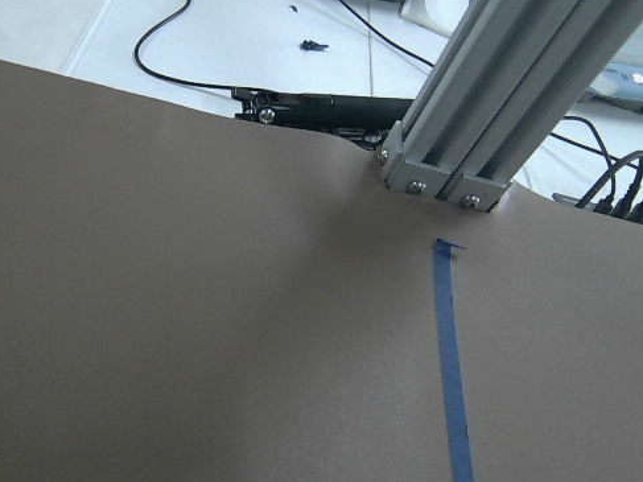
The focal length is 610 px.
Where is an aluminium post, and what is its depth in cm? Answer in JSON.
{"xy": [522, 71], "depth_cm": 27.7}
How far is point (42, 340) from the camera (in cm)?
24.9
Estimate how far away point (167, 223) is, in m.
0.297
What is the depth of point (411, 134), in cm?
32.1
